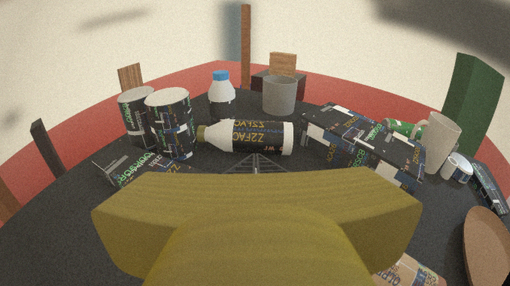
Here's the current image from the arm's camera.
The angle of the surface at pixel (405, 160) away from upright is 90°.
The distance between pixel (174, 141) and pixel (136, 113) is 8.8 centimeters.
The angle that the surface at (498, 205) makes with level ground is 1°.
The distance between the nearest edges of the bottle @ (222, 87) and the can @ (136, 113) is 9.9 centimeters.
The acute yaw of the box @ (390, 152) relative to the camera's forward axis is 42°.
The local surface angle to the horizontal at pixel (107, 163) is 0°.
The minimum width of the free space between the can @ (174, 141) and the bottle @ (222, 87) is 4.4 centimeters.
